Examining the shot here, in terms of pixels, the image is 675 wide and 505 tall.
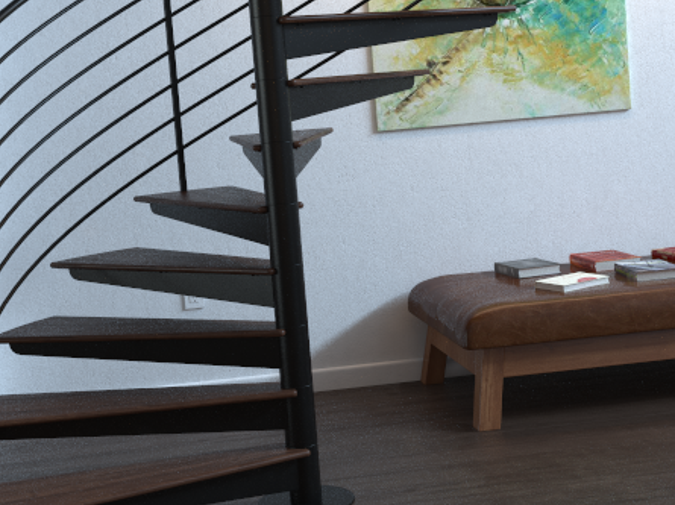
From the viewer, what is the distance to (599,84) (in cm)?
572

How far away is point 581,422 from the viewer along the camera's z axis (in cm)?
489

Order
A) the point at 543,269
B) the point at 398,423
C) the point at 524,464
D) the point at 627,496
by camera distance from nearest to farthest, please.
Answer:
the point at 627,496 → the point at 524,464 → the point at 398,423 → the point at 543,269

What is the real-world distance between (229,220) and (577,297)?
1366mm

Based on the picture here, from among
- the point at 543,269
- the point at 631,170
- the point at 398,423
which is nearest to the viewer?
the point at 398,423

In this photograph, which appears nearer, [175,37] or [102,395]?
[102,395]

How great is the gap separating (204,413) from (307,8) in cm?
207

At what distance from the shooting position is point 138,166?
17.8 ft

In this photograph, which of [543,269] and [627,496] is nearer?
[627,496]

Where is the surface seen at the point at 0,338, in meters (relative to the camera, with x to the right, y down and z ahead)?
(-1.08, 0.28, 4.28)

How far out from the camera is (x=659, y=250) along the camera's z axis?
5614mm

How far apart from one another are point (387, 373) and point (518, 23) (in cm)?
156

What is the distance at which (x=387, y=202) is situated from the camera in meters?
5.63

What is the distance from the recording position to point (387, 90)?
4.64 meters

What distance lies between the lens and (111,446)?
4.99 metres

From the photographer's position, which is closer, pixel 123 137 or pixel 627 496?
pixel 627 496

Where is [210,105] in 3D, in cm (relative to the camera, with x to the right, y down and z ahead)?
(-52, -60, 545)

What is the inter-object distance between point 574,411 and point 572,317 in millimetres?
401

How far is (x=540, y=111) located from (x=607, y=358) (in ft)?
4.05

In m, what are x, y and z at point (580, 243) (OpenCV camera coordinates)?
(1.03, -0.04, 5.80)

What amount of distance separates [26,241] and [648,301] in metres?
2.43

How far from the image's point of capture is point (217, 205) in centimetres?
428

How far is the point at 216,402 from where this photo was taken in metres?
4.03
